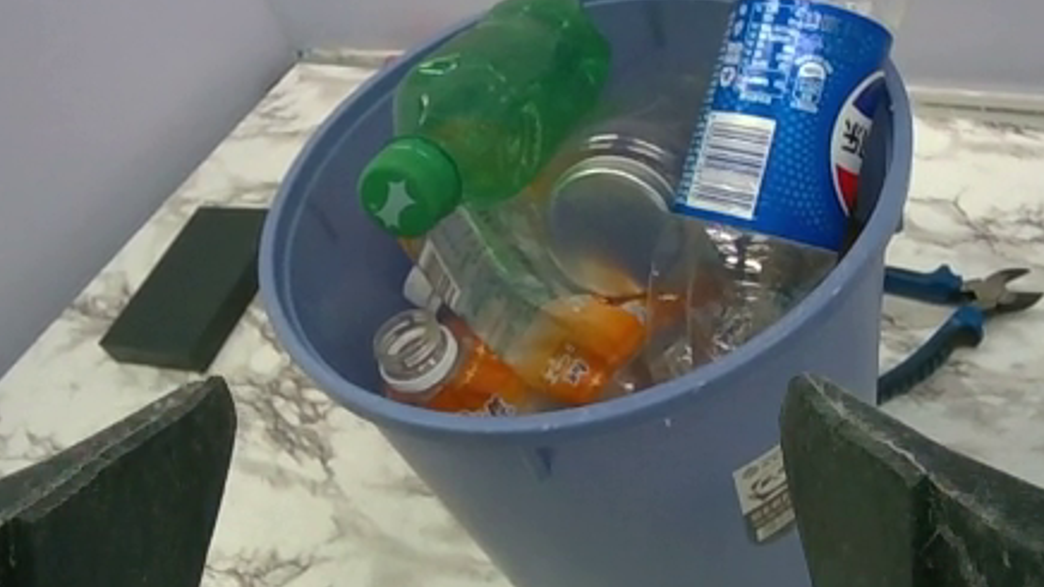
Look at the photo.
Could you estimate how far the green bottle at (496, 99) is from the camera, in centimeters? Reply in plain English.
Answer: The z-distance from the camera to the green bottle at (496, 99) is 34 centimeters.
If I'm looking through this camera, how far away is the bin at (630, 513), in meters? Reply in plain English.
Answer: The range from the camera to the bin at (630, 513) is 0.32 meters.
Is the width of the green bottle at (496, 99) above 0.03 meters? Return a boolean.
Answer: true
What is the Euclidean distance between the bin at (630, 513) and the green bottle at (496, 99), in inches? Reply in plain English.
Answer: The distance from the bin at (630, 513) to the green bottle at (496, 99) is 6 inches.
